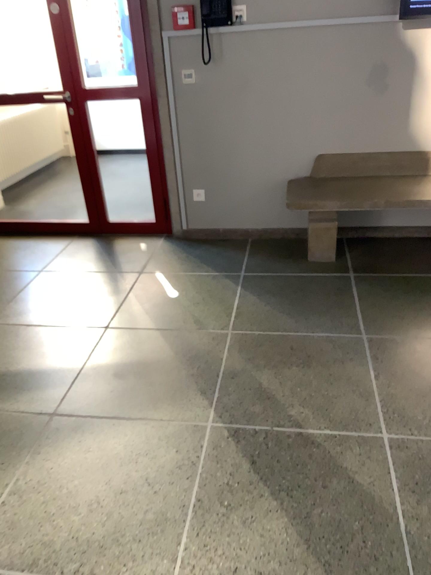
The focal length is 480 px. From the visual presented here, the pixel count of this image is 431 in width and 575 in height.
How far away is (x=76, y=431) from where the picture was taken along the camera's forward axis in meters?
2.01

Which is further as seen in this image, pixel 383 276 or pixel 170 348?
pixel 383 276

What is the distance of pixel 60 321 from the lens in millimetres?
2773

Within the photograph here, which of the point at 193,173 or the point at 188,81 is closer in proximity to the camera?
the point at 188,81

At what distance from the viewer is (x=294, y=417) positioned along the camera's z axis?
6.56 ft

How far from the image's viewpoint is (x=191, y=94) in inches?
129

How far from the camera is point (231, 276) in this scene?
3129 millimetres

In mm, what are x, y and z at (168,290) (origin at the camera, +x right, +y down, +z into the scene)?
(-300, 24, 3020)

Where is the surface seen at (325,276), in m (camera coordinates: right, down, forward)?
(0.69, -0.06, 3.07)

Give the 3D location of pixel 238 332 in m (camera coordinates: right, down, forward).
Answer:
(0.11, 0.25, 2.56)

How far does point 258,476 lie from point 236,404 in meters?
0.39

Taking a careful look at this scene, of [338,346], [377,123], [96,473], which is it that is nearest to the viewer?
[96,473]

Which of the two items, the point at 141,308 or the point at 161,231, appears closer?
the point at 141,308

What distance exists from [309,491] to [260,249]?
2056 millimetres

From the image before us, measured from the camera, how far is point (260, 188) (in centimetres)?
352

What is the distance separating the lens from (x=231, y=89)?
10.6 ft

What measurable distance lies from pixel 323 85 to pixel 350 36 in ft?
1.03

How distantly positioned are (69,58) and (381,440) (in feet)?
10.2

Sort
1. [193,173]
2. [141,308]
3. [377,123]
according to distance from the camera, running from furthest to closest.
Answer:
[193,173] > [377,123] > [141,308]

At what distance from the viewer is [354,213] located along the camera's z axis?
10.4 feet

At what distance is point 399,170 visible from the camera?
3256 millimetres

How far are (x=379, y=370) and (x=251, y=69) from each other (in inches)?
82.0

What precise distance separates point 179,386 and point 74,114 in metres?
2.32
